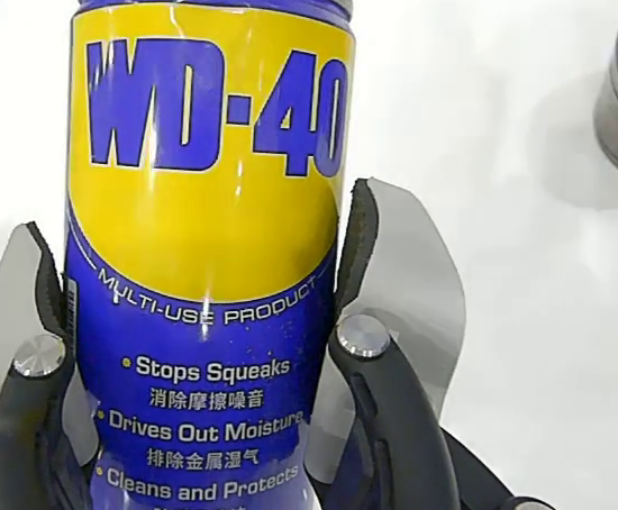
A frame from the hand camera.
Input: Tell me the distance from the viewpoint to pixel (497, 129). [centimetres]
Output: 22.6 cm
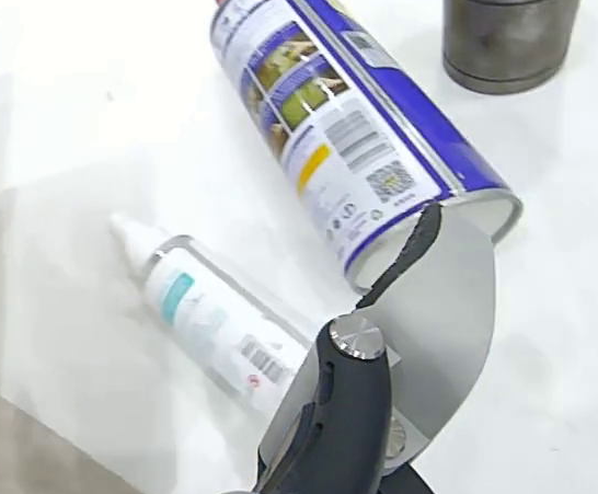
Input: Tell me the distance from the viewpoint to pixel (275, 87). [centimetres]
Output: 23.7 cm
